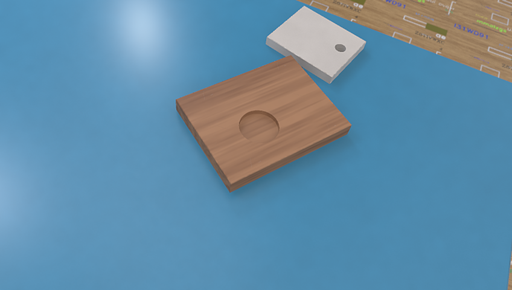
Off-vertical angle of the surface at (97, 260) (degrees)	90
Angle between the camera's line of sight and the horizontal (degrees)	55
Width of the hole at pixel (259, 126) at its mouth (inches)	1.2
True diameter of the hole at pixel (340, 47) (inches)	0.4
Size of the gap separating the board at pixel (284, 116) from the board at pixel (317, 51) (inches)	0.3
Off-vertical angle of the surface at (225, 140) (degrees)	90
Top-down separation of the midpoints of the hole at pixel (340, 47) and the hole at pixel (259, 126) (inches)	4.6
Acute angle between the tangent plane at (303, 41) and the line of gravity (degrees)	90
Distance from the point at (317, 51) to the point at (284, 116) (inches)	3.3
